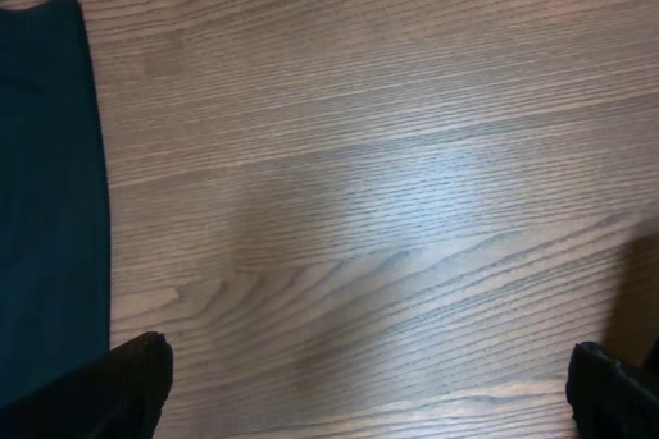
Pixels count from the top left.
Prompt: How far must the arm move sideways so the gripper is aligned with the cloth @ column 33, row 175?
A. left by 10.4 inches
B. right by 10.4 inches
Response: A.

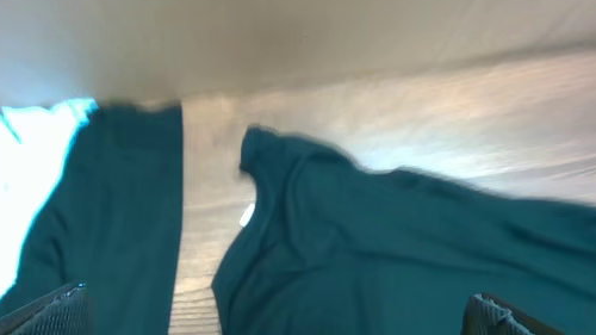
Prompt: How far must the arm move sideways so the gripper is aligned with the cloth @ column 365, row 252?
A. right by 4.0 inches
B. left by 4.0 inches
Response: A.

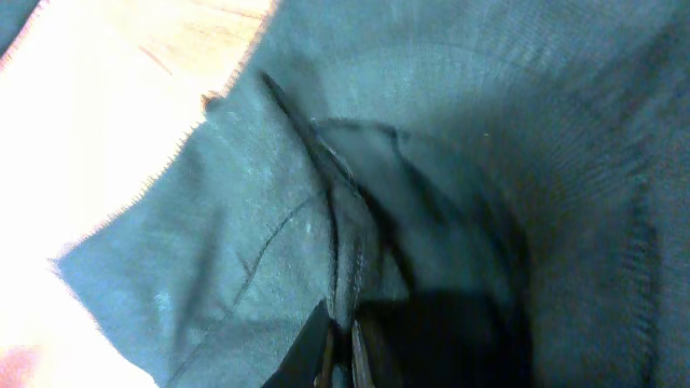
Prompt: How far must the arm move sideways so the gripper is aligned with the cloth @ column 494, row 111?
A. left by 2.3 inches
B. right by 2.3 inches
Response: B.

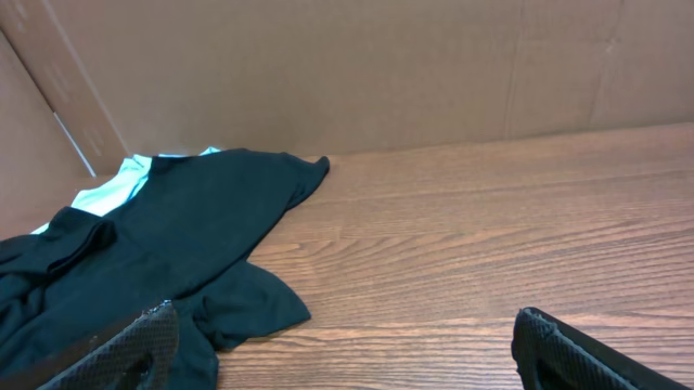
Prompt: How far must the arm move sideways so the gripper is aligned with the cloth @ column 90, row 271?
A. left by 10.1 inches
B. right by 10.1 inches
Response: A.

